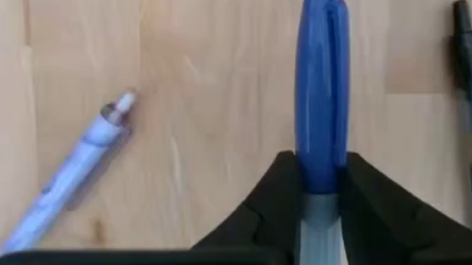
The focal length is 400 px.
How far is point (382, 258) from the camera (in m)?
0.069
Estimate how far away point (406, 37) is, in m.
0.143
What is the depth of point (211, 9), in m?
0.151
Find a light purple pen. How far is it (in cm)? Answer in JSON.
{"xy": [109, 128], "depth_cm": 15.0}
